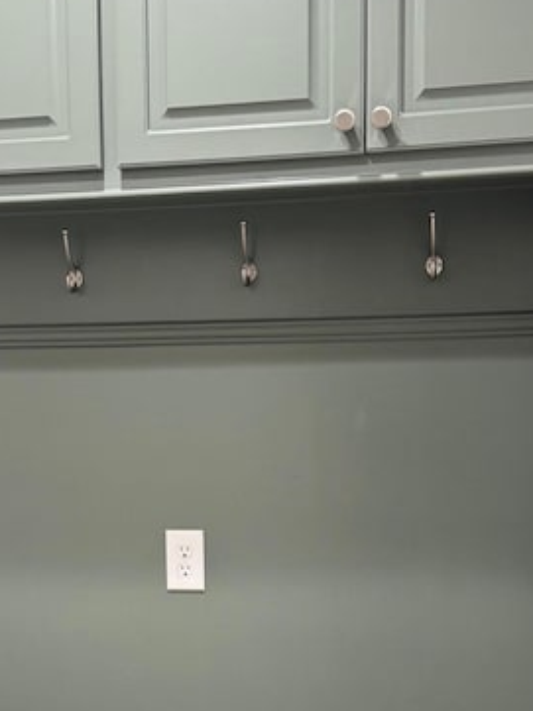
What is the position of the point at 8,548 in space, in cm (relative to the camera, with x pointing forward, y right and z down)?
(250, -54, 41)

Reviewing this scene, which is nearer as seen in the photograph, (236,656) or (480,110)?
(480,110)

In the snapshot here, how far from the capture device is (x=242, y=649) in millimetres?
2389

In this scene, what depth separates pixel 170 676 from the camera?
241 cm

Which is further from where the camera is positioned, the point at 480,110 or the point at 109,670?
the point at 109,670

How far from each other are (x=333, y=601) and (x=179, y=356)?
583 millimetres

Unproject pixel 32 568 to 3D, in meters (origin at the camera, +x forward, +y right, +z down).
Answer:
(2.49, -0.49, 0.45)

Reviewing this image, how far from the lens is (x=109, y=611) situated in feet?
8.04

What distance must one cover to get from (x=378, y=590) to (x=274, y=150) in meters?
0.87

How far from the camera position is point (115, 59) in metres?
2.14

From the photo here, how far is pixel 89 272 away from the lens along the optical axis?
249cm

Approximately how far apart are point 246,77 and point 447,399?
710mm

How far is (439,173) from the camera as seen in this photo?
2044mm

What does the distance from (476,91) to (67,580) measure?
1.24 metres

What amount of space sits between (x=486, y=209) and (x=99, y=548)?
1016 millimetres

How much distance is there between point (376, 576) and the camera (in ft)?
7.70

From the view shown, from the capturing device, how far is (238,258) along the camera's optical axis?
7.98ft

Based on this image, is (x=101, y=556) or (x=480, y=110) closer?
(x=480, y=110)

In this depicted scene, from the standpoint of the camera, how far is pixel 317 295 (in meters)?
2.39

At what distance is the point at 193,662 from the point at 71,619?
0.28m

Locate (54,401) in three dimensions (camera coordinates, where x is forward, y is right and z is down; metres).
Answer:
(2.50, -0.44, 0.10)
